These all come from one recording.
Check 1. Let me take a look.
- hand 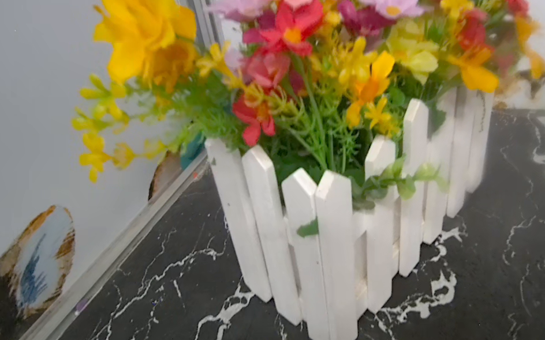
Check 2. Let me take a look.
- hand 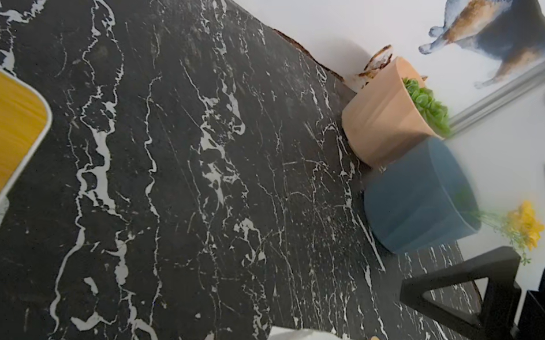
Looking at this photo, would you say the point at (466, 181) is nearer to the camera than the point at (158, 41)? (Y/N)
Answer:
N
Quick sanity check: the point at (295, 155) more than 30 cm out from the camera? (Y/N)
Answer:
Y
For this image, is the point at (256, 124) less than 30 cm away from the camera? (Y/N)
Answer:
N
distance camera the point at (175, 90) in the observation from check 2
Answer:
about 38.3 cm
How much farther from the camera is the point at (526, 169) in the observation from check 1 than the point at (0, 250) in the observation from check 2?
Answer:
8.7 cm
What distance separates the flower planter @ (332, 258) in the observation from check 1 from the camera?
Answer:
about 18.3 cm
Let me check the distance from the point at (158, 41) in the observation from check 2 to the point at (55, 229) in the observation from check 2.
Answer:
about 20.8 cm
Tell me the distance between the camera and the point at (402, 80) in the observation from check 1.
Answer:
about 19.8 cm
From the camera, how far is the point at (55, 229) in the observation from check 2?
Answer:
about 25.6 cm
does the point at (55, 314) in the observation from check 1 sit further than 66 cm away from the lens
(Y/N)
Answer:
N
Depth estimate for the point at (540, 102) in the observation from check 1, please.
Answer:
about 41.9 cm
